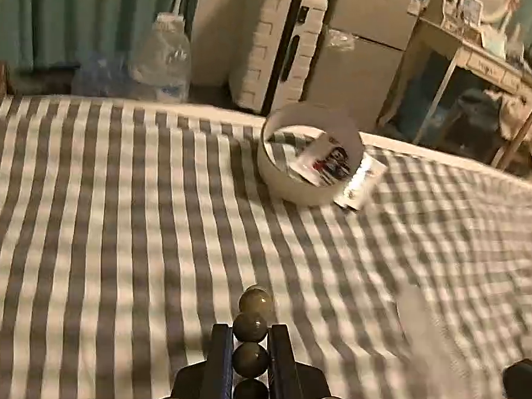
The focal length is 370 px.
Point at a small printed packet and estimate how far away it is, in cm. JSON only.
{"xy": [323, 162], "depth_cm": 30.7}
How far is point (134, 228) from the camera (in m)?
0.25
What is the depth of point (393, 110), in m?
1.86
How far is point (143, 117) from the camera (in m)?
0.32
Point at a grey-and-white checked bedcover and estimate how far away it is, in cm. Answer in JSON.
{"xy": [41, 257], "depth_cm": 21.5}
